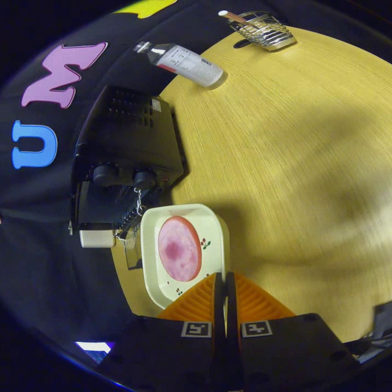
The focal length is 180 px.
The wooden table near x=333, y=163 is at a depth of 13.8 cm.
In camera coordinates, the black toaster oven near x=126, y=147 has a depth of 23.2 cm.
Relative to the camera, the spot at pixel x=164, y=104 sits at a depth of 34.9 cm.
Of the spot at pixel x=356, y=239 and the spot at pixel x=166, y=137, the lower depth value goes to the spot at pixel x=356, y=239.
